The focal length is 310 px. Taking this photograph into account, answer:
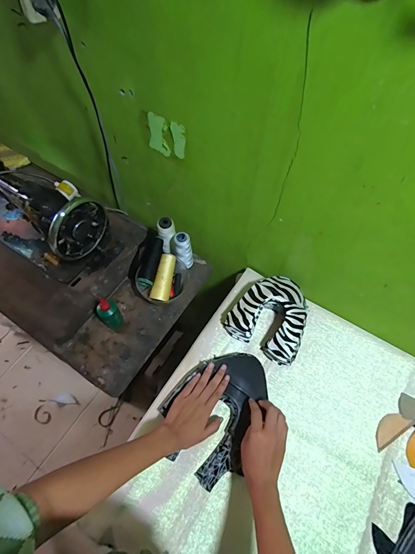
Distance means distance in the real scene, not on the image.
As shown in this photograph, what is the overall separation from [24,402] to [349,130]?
1507 mm

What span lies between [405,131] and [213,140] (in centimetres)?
30.6

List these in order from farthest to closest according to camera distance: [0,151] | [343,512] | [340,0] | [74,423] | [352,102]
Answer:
[74,423] > [0,151] > [343,512] > [352,102] > [340,0]

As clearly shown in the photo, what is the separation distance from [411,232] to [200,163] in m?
0.39

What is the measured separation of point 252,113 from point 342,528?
2.322ft

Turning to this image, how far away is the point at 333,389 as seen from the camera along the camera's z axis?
2.112ft

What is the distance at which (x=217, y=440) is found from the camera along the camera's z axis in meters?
0.59

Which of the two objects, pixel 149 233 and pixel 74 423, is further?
pixel 74 423

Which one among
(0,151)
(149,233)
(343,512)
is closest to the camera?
(343,512)

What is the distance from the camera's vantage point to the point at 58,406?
130.4 cm

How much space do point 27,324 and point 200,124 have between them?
558 millimetres

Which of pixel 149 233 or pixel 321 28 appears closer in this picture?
pixel 321 28

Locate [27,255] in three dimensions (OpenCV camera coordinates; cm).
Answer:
(-46.9, -5.6, 80.2)

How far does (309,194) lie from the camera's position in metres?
0.52

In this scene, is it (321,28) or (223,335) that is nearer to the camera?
(321,28)

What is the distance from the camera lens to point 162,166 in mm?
682

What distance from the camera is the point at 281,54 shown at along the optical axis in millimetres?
379

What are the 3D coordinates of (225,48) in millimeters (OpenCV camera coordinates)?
(25, -311, 420)

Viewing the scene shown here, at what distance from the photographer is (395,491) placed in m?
0.56

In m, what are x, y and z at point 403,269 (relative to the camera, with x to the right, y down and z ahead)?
(0.329, -0.013, 0.517)

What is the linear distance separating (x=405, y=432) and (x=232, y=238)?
1.758 feet

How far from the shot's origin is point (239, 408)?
0.60 metres

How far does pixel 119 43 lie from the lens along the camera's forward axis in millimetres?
516
